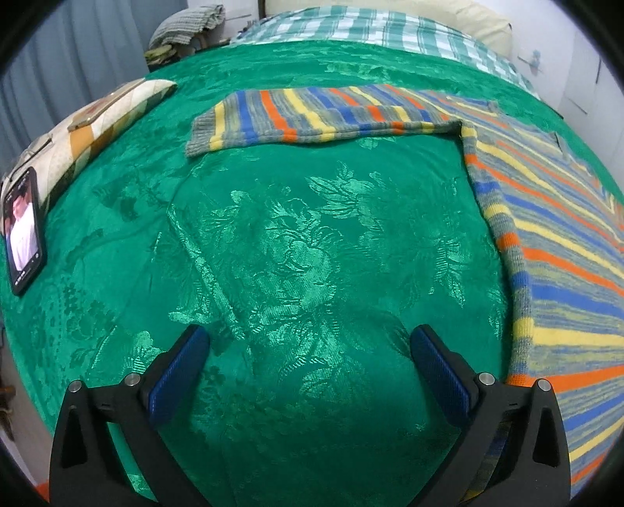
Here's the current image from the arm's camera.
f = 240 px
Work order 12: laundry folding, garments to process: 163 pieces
What distance separates the bed near (273, 250) from the camera? A rough figure will do.
Answer:
12 cm
closest to cam between point (164, 163) and point (255, 241)?
Answer:
Point (255, 241)
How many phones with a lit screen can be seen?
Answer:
One
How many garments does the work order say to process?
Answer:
The work order says to process 163 pieces.
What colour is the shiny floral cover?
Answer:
Green
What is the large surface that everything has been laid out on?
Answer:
A bed with a shiny floral cover
